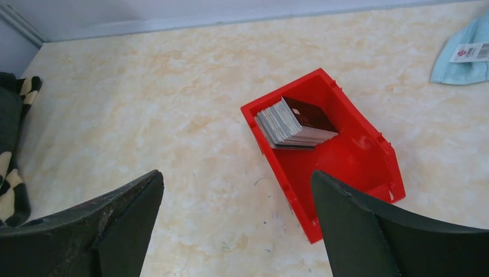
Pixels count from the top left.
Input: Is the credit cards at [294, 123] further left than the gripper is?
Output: no
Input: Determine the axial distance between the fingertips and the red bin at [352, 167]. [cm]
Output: 10.6
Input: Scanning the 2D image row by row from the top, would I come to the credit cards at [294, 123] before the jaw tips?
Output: yes
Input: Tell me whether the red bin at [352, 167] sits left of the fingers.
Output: no
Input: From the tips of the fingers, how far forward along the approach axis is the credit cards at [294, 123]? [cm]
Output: 13.3
